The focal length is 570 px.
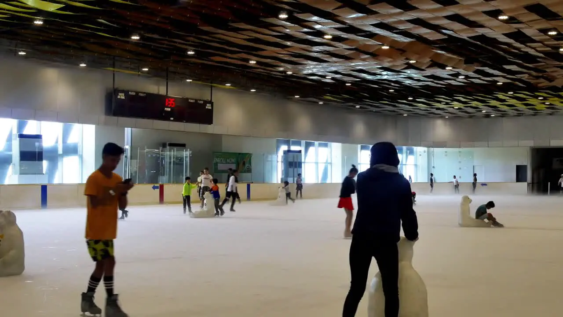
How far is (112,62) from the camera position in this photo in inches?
862

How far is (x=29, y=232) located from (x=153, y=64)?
10198mm

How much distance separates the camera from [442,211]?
22.3 m

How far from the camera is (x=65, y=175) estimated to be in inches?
949

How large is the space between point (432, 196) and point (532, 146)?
359 inches

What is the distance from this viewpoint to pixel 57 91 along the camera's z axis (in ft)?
75.2

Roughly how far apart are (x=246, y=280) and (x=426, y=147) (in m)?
40.1

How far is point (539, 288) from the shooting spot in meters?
6.90

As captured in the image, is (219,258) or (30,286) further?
(219,258)

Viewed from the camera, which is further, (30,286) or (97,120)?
(97,120)

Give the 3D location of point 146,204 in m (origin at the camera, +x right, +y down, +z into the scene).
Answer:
(-6.02, 2.05, 25.45)

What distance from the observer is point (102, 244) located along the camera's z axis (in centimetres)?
525

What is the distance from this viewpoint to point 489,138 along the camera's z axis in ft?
141

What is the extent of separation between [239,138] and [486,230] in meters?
19.1

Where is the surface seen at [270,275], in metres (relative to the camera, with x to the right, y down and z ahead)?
(-0.15, 1.57, 7.69)

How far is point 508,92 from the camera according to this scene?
2920 centimetres

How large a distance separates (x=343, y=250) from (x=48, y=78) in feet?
55.0

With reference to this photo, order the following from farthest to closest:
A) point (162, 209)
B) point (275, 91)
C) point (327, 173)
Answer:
1. point (327, 173)
2. point (275, 91)
3. point (162, 209)

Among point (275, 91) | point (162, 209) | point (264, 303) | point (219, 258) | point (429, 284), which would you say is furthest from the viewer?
point (275, 91)

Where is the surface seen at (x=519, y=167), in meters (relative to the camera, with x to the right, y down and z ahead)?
(18.76, 0.68, 44.94)

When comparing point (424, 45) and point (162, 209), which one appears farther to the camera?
point (162, 209)

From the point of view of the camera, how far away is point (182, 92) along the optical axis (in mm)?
26906

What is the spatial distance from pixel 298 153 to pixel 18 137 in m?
16.8
